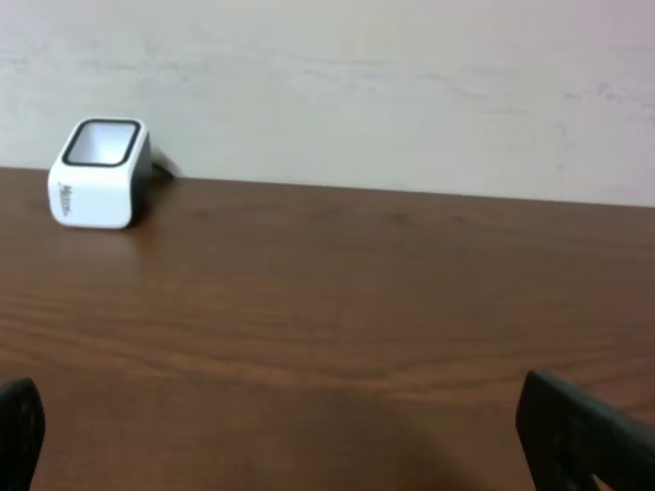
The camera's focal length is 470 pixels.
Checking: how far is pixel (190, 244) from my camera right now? 18.2 in
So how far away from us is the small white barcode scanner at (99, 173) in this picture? 17.8 in
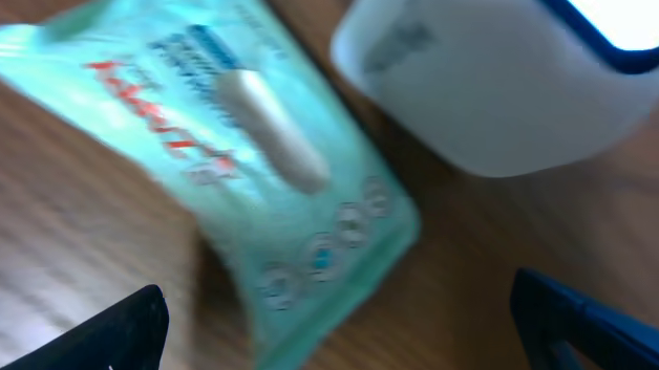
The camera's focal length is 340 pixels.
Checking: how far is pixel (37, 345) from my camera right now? 4.3 in
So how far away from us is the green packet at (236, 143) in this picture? 4.9 in
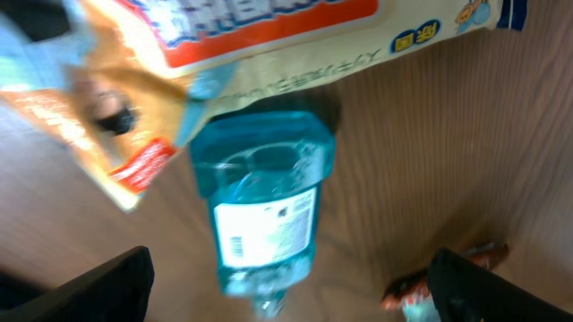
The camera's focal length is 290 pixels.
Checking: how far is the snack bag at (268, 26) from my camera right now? 4.0 in
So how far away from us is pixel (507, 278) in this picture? 19.1 in
